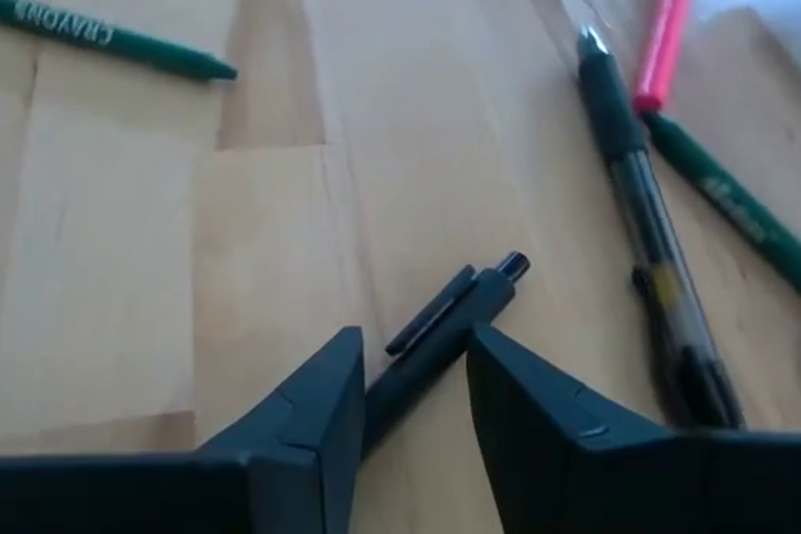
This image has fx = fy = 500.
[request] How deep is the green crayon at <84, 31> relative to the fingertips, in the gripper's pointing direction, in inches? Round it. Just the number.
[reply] 2
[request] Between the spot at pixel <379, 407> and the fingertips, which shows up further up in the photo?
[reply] the fingertips
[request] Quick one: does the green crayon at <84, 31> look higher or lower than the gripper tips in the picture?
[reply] higher
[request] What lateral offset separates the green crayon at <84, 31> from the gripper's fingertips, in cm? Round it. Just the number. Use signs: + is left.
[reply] +8
